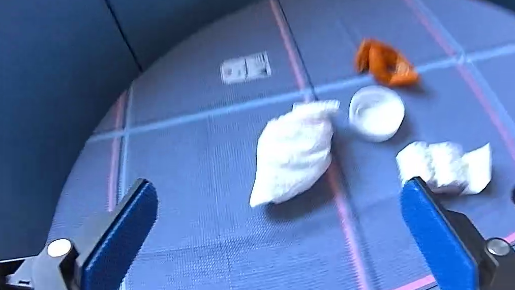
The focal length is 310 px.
[request] For the crumpled white bag at column 294, row 152 to end up at the orange wrapper at column 387, row 62, does it shift right or left?
[reply] right
[request] which direction in depth does the small paper label at column 245, row 69 travel to get to the crumpled white printed wrapper at column 447, row 167: farther from the camera or closer to it?
[reply] closer
[request] which way does the white cup at column 375, row 112 need to move to get to the crumpled white bag at column 294, row 152? left or right?
[reply] left
[request] Which way across the photo must the orange wrapper at column 387, row 62 be dragged so that it reaches the small paper label at column 245, row 69? Answer right or left.
[reply] left
[request] In terms of the image's left and right, which way does the small paper label at column 245, row 69 go to reach the crumpled white printed wrapper at column 447, row 167?
[reply] right
[request] quick one: in the image, would the crumpled white printed wrapper at column 447, row 167 go down or up to get to the white cup at column 375, row 112?
[reply] up
[request] Ignoring horizontal offset, is the crumpled white bag at column 294, row 152 down or up from the small paper label at column 245, row 69 in the frame?
[reply] down
[request] Taking the white cup at column 375, row 112 as the starting point, is the orange wrapper at column 387, row 62 up or down in the frame?
[reply] up
